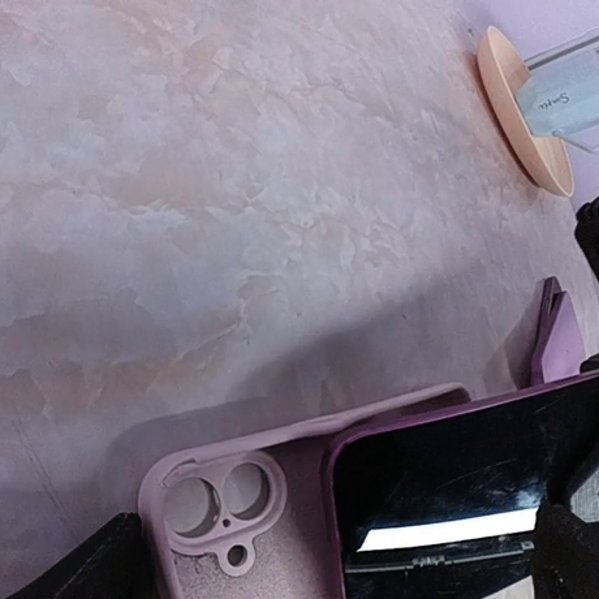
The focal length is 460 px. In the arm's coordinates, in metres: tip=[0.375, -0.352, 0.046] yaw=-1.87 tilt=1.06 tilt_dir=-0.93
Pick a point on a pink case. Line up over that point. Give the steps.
Pink case: pixel (278, 585)
Going straight down, the gripper lands at: (250, 526)
Gap right in the picture ≈ 0.010 m
Gap up in the picture ≈ -0.019 m
Picture right, in the arm's axes = (cos(yaw), sin(yaw)) = (cos(-1.87), sin(-1.87)) = (-0.295, -0.956)
Picture up, in the arm's axes = (-sin(yaw), cos(yaw)) = (0.956, -0.295)
Move = gap right × picture right + gap up × picture up = 0.010 × (-0.295, -0.956) + (-0.019) × (0.956, -0.295) = (-0.021, -0.004) m
Target = tip + move = (0.375, -0.352) + (-0.021, -0.004) = (0.354, -0.356) m
Distance to move = √((-0.021)² + (-0.004)²) = 0.021 m
Lined up before moving (within 0.02 m)? 0.021 ≥ 0.02, so no
